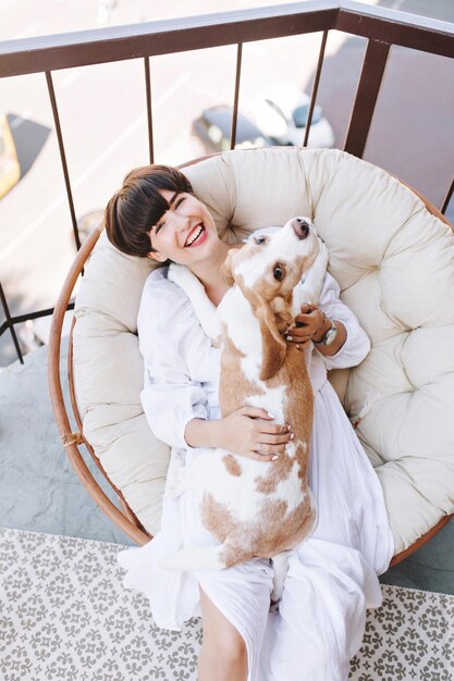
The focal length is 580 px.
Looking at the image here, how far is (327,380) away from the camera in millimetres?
1784

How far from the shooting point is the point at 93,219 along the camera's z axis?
18.8 ft

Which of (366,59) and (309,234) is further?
(366,59)

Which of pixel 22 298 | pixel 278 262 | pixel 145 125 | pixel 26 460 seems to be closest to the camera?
pixel 278 262

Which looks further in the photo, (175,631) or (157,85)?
(157,85)

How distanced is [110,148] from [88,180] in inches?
24.6

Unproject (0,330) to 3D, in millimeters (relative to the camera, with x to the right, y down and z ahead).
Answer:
(-926, -42, 2389)

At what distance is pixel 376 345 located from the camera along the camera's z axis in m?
1.88

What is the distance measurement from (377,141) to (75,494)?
6.04m

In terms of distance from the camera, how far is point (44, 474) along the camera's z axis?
220 centimetres

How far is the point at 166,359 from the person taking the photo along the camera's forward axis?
5.54ft

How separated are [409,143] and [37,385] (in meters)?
5.94

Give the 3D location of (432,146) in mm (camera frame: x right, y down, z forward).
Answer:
(2413, -2279, 6852)

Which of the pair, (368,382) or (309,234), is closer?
(309,234)

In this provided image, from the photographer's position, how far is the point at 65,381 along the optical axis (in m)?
2.48

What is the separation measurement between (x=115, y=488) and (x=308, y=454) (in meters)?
0.61

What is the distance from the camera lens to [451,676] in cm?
182

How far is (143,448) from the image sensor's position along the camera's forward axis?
1689 millimetres

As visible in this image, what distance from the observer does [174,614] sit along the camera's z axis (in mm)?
1574

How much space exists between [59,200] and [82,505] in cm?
463

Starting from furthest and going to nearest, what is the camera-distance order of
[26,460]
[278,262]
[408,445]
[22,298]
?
[22,298]
[26,460]
[408,445]
[278,262]

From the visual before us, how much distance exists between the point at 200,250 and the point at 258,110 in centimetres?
531

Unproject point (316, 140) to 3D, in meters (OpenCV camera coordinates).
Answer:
(0.97, -2.17, 6.34)
